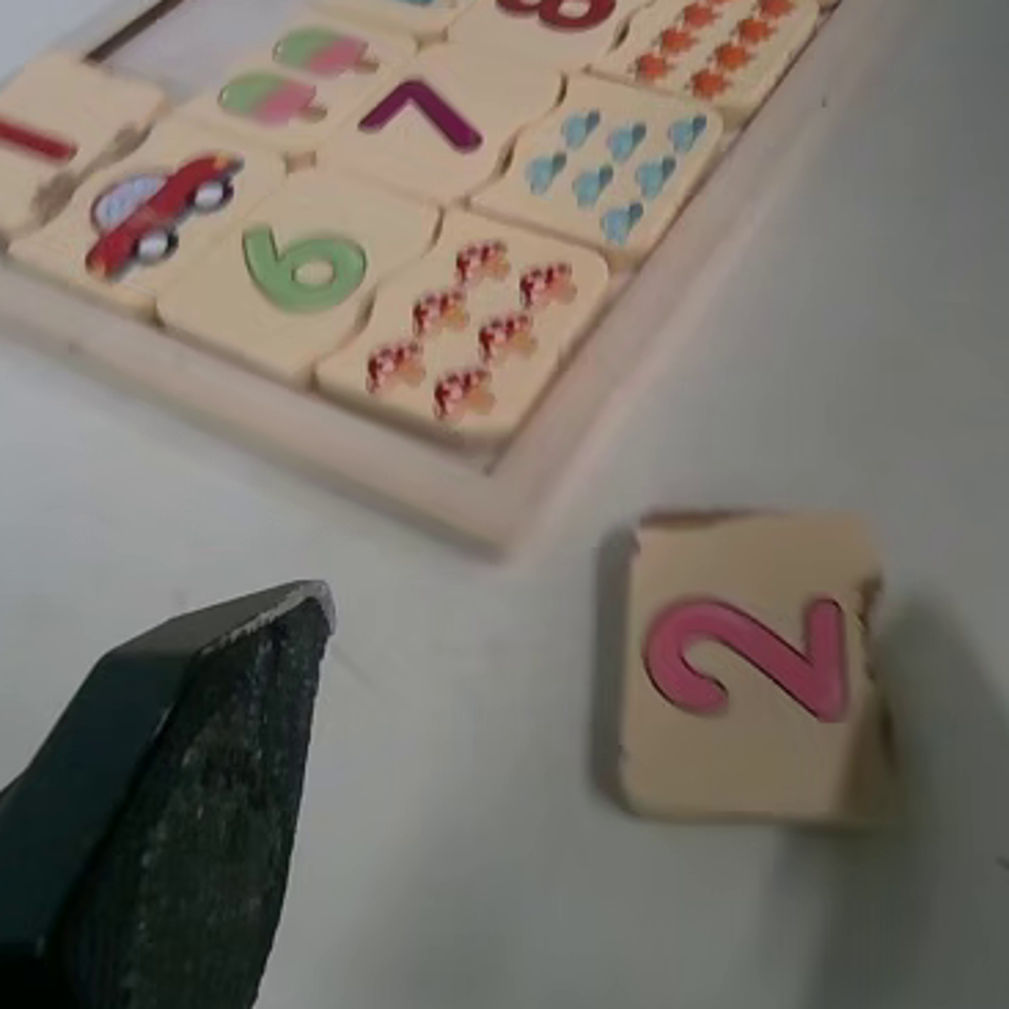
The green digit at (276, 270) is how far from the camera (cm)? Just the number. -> 15.1
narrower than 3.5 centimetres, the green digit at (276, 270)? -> Yes.
